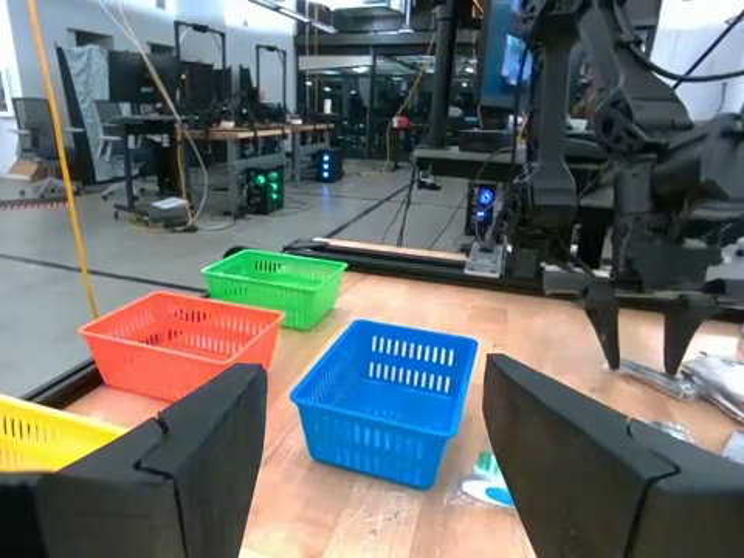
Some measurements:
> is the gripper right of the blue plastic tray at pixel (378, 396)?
No
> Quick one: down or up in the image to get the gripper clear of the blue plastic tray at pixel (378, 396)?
Up
